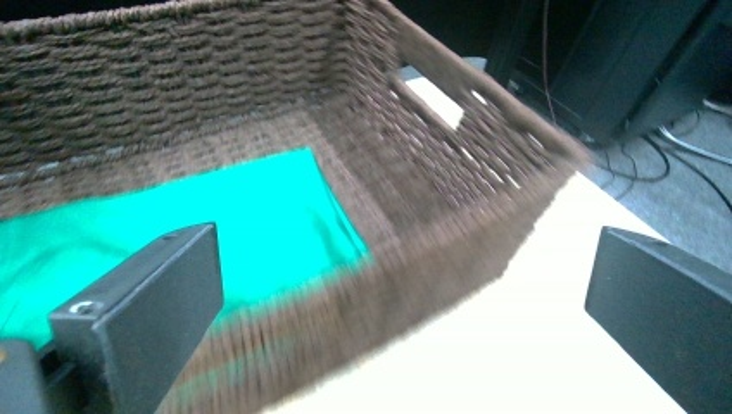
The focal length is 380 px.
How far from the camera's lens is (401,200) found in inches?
12.50

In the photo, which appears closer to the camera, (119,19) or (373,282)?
(373,282)

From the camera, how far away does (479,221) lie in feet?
0.525

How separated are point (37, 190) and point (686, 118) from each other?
226.9cm

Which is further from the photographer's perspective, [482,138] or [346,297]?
[482,138]

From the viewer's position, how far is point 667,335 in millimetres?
70

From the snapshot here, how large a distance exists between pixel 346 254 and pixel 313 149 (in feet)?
0.437

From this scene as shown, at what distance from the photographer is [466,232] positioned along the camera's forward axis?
0.516 feet

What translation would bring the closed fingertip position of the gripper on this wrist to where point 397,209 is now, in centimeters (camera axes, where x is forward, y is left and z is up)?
(19.8, -1.8, 0.4)

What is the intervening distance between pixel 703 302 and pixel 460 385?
19.3 centimetres

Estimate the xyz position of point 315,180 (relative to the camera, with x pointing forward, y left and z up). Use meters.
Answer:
(0.301, 0.040, 0.021)

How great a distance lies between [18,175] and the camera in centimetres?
29.8

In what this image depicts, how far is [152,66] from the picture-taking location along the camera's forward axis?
0.963 ft

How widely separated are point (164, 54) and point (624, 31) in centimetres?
138.6

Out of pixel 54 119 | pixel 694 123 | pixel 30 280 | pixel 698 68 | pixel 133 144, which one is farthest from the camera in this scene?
pixel 694 123

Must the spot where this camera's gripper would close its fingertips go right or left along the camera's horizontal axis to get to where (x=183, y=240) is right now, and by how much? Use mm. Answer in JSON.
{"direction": "left", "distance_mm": 46}

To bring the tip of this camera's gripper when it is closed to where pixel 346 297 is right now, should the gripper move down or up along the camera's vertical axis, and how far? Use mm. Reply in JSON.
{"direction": "down", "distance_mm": 29}

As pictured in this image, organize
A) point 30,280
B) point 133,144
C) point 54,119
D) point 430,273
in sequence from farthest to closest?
point 133,144 > point 54,119 > point 30,280 > point 430,273

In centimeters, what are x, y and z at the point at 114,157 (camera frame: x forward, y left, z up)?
(32.4, 21.8, 4.3)

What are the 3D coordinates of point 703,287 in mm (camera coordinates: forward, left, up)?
(63, -57, -14)

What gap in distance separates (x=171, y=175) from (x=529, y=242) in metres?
0.305

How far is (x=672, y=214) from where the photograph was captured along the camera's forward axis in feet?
4.285

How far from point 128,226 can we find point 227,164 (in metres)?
0.093

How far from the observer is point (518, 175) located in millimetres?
233

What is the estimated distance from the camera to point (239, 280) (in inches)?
9.66

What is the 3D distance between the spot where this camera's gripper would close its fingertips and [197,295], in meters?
0.057

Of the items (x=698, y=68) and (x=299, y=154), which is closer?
(x=299, y=154)
